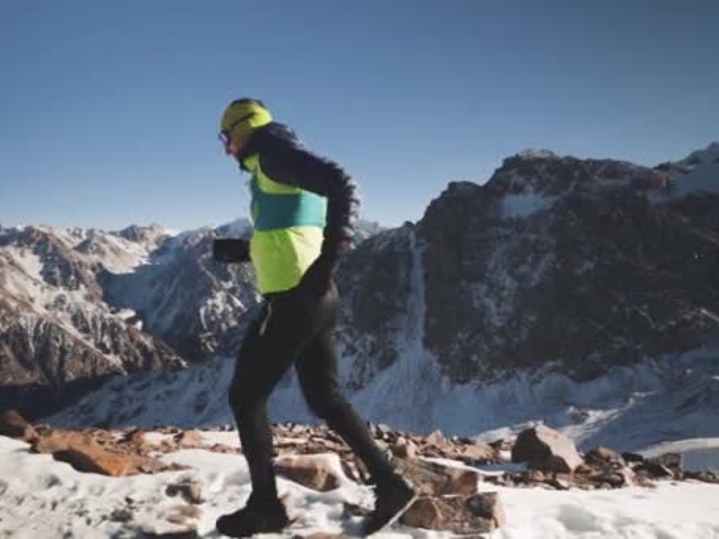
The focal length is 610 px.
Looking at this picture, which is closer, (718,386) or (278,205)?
(278,205)

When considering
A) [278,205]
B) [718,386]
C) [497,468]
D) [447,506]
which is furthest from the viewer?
[718,386]

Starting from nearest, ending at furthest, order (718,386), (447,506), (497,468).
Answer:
(447,506)
(497,468)
(718,386)

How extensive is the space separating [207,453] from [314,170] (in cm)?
439

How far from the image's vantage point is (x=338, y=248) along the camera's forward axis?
397 centimetres

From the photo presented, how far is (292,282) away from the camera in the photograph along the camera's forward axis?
403 centimetres

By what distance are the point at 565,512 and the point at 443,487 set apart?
3.36 feet

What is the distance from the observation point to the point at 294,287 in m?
4.03

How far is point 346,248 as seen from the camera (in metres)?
4.13

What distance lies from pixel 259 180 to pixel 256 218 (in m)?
0.27

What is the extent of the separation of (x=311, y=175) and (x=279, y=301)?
0.87 m

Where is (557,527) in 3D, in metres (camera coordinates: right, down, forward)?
(1.57, 2.06, 4.97)

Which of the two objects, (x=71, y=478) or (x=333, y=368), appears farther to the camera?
(x=71, y=478)

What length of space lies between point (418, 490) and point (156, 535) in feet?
6.69

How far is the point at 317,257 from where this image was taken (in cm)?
402

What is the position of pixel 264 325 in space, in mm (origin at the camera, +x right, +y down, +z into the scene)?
(-662, 385, 4143)

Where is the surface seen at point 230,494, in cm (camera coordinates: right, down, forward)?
(-116, 202, 538)

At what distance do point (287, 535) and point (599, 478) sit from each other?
14.8 ft

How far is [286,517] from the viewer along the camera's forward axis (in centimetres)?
444

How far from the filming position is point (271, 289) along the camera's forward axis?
407cm

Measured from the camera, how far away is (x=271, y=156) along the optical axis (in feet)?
13.2

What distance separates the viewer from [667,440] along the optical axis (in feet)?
183

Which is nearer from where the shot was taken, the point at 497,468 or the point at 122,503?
the point at 122,503
